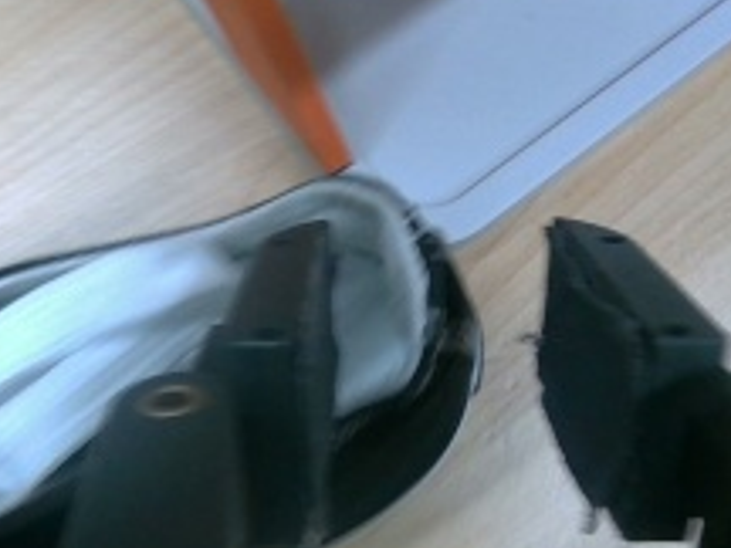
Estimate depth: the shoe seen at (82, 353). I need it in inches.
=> 6.5 in
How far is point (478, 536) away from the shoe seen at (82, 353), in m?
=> 0.100 m
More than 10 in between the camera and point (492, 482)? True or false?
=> false
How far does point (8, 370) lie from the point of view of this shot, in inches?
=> 6.4 in
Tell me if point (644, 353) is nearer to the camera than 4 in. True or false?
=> true
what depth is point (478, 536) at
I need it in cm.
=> 17.1 cm
